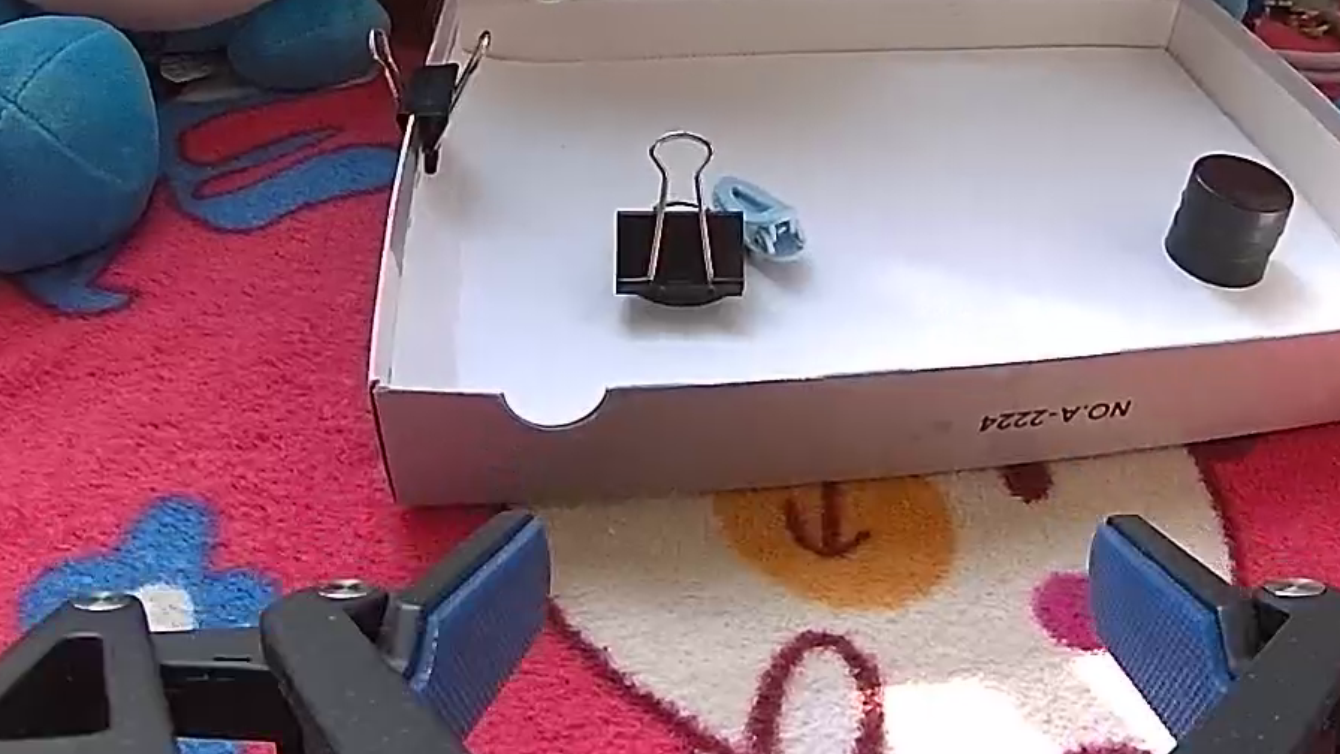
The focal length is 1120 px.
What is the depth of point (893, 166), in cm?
36.4
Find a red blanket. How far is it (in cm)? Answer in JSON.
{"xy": [12, 486], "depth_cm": 21.2}
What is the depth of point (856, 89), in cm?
40.4
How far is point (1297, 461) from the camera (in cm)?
26.9
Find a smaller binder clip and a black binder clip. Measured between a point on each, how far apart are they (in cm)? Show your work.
Smaller binder clip: at (438, 90), depth ≈ 31.3 cm
Black binder clip: at (681, 255), depth ≈ 28.6 cm
Difference in the image plane ≈ 9.1 cm
Depth difference = 31.3 − 28.6 = 2.7 cm
Straight-line distance = √(difference in the image plane² + depth difference²) = √(9.1² + 2.7²) = 9.5 cm
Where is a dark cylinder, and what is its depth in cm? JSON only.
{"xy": [1231, 222], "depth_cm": 31.5}
